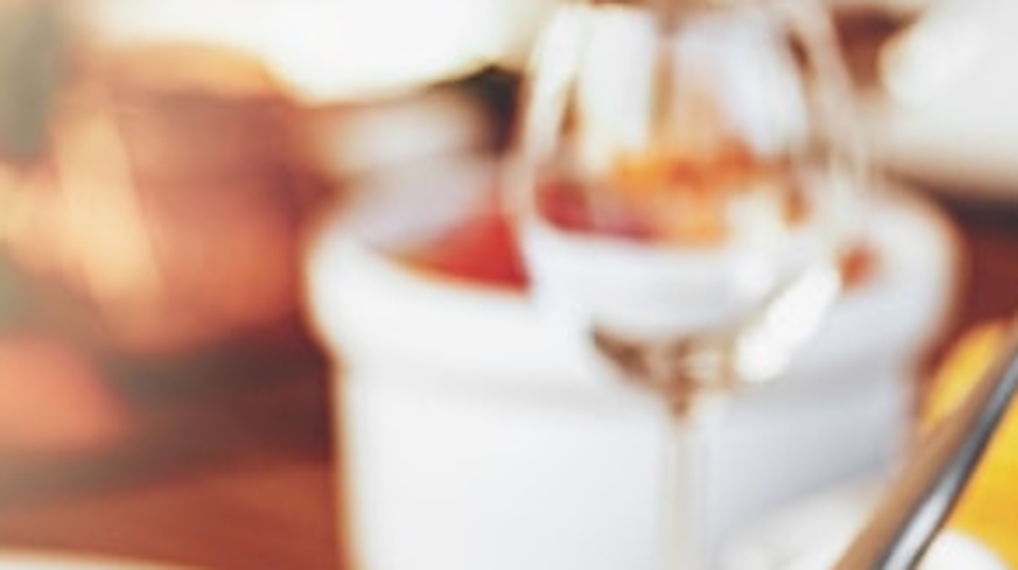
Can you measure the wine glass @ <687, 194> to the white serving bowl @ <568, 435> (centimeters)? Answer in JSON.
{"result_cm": 8}
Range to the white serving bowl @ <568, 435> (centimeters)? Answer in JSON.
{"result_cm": 101}
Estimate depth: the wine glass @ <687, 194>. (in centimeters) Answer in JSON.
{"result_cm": 96}
